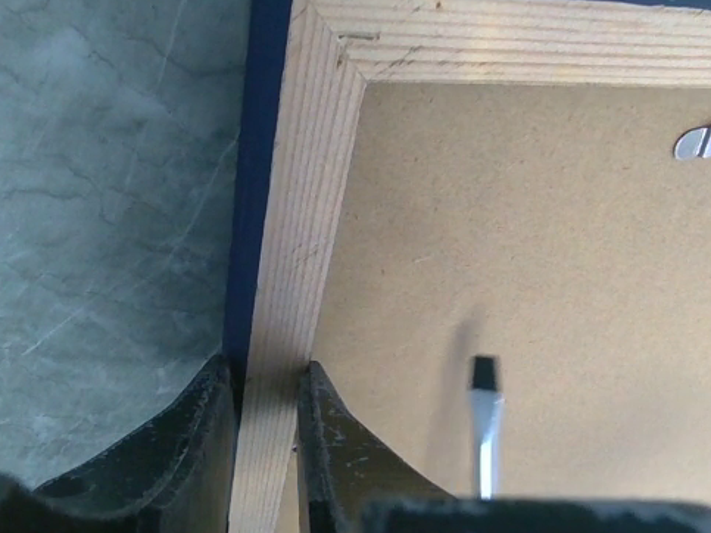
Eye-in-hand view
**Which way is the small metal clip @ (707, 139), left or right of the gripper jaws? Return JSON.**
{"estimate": "right"}

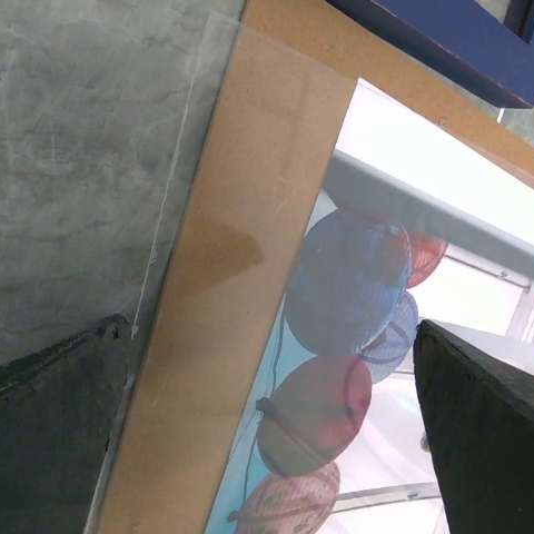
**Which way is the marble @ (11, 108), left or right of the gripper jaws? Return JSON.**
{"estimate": "left"}

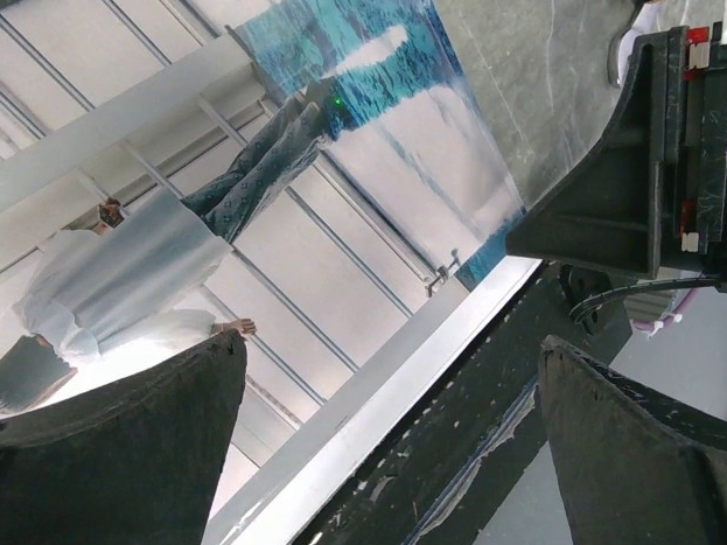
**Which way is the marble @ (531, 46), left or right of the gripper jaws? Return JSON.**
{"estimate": "right"}

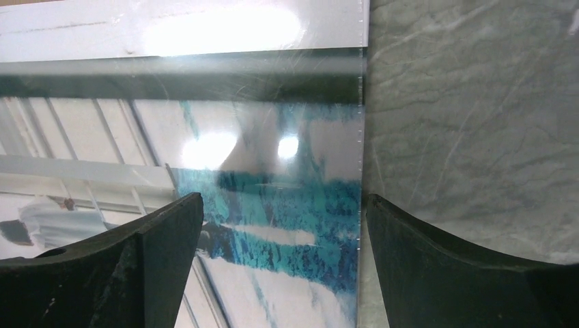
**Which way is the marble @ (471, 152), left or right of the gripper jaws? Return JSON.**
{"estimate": "right"}

